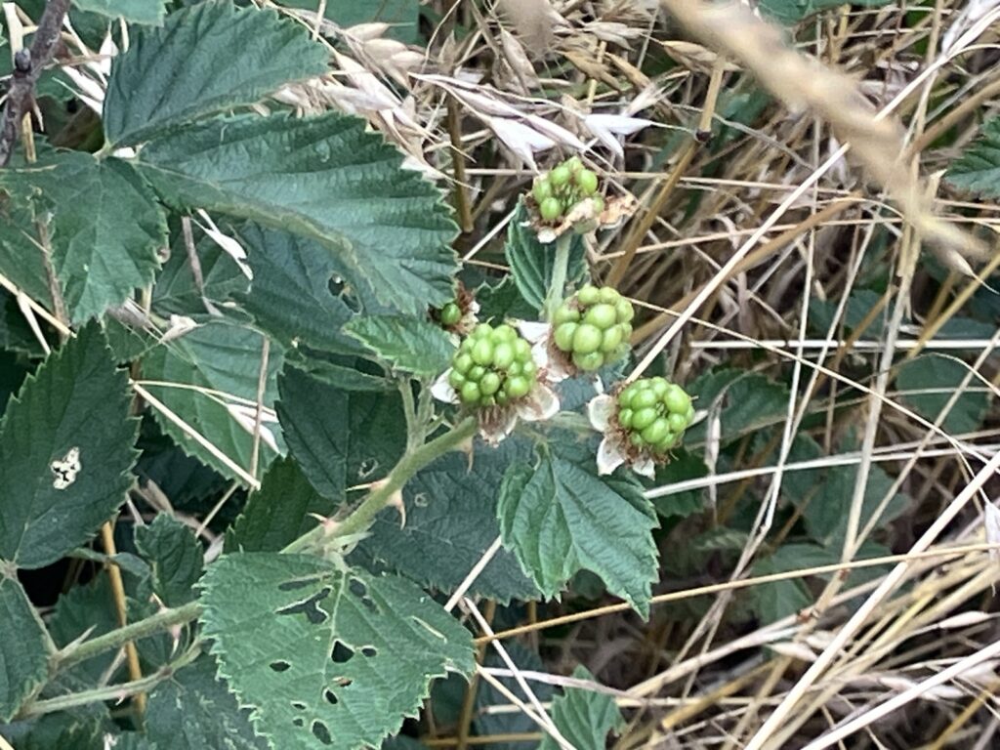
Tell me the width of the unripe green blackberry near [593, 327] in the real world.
1.1 cm
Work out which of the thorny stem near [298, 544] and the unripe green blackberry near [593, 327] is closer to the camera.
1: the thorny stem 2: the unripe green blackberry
2
